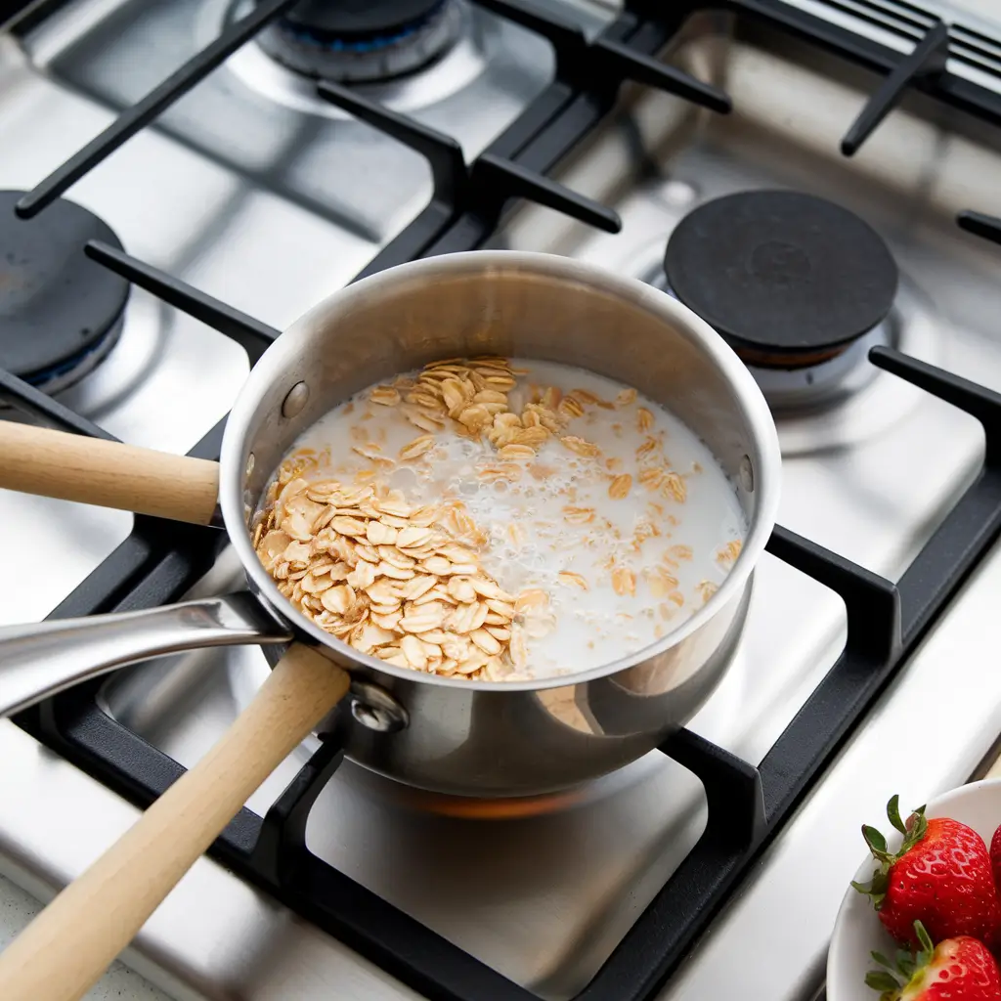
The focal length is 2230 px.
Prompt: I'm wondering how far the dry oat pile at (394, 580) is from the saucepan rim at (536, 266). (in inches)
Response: 4.2 in

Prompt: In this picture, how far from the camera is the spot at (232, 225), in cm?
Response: 77.6 cm

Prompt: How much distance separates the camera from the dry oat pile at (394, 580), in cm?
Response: 62.9 cm

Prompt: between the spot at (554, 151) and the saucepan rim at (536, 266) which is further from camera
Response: the spot at (554, 151)

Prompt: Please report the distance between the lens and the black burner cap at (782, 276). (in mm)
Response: 734 mm

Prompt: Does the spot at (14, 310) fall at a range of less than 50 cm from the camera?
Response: no

